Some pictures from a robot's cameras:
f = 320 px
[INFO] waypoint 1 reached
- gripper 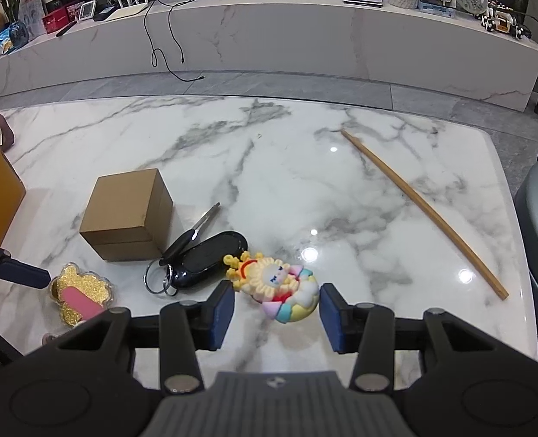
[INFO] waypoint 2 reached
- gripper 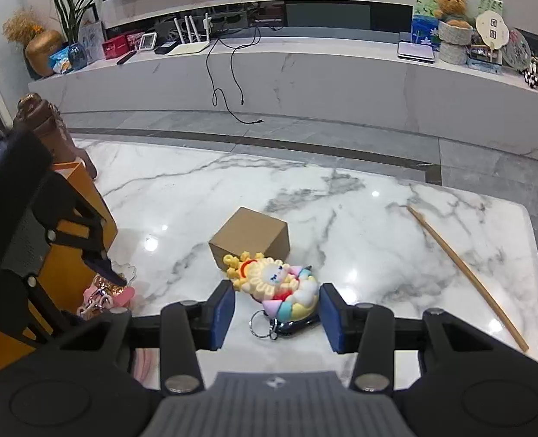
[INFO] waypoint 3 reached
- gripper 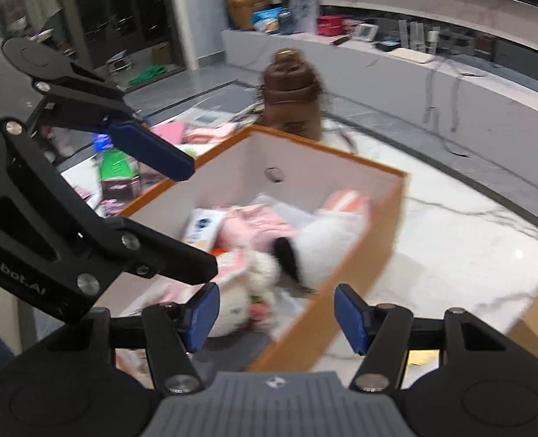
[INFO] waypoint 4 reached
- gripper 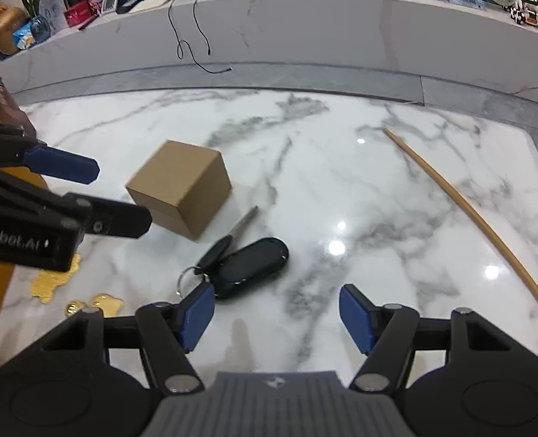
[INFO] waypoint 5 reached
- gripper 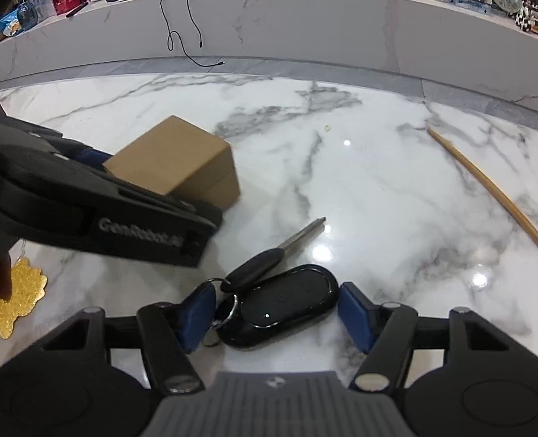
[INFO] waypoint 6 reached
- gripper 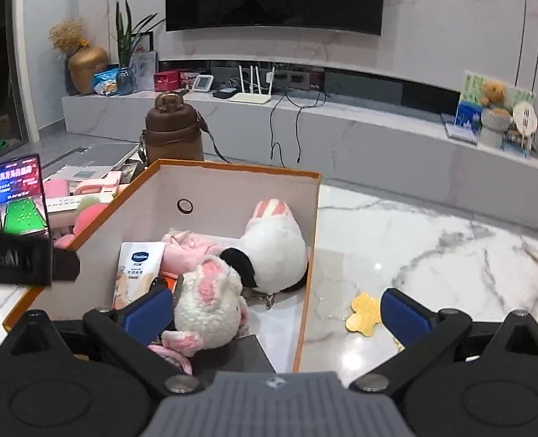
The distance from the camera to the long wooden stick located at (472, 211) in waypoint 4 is twenty-two centimetres.
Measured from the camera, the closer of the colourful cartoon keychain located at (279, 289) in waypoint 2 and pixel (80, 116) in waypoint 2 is the colourful cartoon keychain located at (279, 289) in waypoint 2.
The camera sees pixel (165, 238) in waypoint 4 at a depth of twenty-six centimetres.
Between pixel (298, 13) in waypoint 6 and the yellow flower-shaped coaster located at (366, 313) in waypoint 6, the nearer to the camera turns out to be the yellow flower-shaped coaster located at (366, 313) in waypoint 6.
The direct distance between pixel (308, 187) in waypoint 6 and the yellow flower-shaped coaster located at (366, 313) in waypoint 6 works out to sixteen centimetres.
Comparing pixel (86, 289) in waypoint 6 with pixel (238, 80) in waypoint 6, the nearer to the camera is pixel (86, 289) in waypoint 6.
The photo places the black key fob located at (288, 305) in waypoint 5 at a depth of fifteen centimetres.
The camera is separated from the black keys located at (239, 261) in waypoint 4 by twenty-two centimetres.
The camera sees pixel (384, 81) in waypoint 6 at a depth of one hundred forty-four centimetres.
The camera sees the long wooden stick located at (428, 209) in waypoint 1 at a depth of twenty-five centimetres.
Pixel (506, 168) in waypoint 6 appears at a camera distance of one hundred twelve centimetres.
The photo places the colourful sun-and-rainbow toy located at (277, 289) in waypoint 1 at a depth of fourteen centimetres.
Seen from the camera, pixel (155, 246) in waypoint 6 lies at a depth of thirty-three centimetres.
